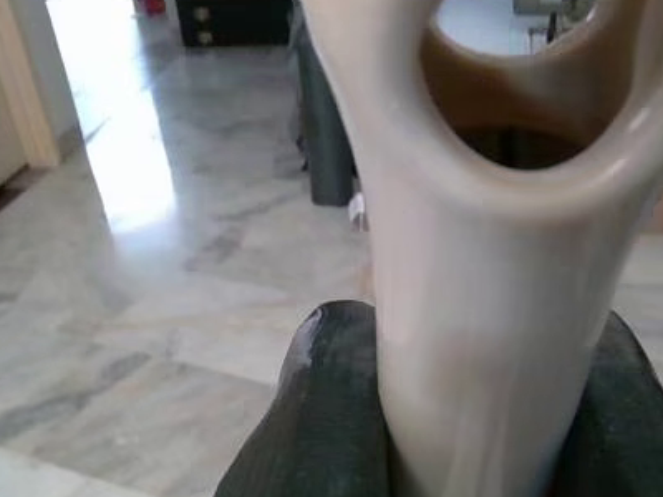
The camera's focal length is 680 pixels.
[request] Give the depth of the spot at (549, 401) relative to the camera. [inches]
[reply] 2.4
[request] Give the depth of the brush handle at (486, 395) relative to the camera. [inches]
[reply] 2.4
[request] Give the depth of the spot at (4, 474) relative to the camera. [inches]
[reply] 43.6
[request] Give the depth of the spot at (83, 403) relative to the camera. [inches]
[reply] 49.0
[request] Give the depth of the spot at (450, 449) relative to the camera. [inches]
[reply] 2.6
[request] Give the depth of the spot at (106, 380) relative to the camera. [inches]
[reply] 51.0
